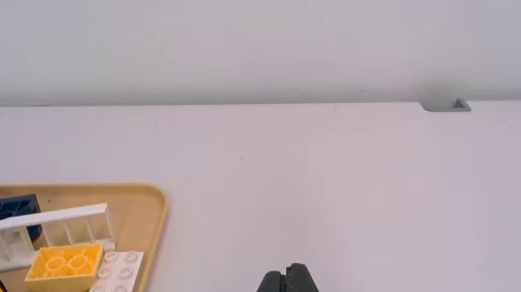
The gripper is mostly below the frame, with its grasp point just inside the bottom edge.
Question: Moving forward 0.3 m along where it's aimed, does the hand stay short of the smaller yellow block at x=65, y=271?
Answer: no

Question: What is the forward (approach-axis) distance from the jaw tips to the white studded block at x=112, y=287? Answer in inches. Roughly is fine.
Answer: approximately 6 in

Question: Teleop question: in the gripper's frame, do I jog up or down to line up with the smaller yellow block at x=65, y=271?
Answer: down

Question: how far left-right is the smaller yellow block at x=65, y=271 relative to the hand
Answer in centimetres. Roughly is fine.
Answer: left: 16 cm

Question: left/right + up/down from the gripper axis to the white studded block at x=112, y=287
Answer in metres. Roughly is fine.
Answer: left: 0.13 m, then down: 0.15 m

